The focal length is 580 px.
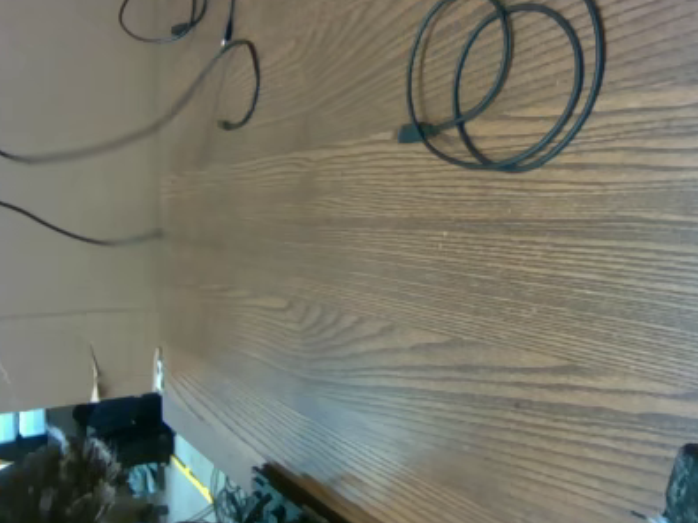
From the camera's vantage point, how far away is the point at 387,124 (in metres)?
0.493

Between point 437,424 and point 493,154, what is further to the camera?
point 437,424

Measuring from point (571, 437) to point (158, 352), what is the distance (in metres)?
0.831

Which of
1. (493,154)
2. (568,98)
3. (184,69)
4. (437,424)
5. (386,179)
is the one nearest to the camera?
(568,98)

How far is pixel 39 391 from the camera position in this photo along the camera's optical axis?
3.067ft

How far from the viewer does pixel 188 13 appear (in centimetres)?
88.3

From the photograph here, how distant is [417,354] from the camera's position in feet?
1.533

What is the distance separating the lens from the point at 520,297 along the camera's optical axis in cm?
37.9

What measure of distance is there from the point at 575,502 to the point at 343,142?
14.26 inches

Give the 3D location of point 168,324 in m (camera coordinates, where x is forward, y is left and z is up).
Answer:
(0.991, 0.301, -0.106)

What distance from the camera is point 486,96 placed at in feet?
1.314

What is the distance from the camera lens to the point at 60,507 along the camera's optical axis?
8.6cm

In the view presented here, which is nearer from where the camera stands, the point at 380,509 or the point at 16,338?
the point at 380,509

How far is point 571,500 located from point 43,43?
3.151 ft

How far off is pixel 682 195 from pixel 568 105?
0.306 ft

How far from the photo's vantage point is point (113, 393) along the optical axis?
99.5 cm

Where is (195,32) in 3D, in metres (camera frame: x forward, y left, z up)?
(0.859, 0.224, 0.337)

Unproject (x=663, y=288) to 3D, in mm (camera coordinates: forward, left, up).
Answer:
(299, -172, -15)

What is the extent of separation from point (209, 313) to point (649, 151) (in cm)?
66.2

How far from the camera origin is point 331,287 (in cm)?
57.1

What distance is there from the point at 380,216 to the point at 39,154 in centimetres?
66.3

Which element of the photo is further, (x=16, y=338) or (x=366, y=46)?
(x=16, y=338)

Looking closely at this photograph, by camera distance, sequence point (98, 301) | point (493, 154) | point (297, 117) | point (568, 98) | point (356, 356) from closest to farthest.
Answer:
point (568, 98)
point (493, 154)
point (356, 356)
point (297, 117)
point (98, 301)
